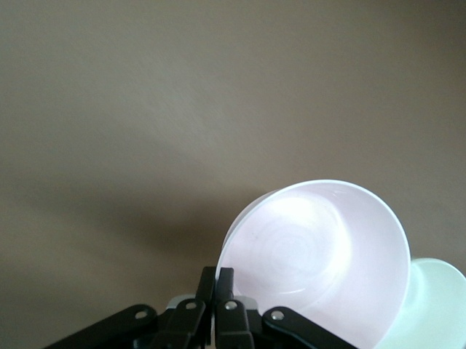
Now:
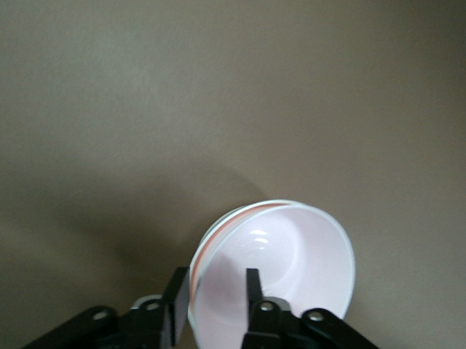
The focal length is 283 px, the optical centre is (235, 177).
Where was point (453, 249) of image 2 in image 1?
out of view
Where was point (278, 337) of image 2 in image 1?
on the gripper
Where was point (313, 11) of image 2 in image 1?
[407, 93]
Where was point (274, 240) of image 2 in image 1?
[411, 271]
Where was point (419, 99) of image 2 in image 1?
out of view
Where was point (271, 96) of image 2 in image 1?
[388, 166]
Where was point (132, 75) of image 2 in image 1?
[293, 181]
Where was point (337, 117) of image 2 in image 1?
[440, 166]
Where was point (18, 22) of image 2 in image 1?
[220, 170]
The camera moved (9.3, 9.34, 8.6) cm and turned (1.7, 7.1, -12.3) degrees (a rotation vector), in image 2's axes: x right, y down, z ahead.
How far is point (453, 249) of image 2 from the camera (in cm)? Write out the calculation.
Match in image 1: out of view, so can't triangulate
Depth ≈ 29.5 cm
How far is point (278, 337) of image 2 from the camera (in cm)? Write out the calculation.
Match in image 1: it moves with the camera, so can't triangulate
Depth ≈ 9.2 cm
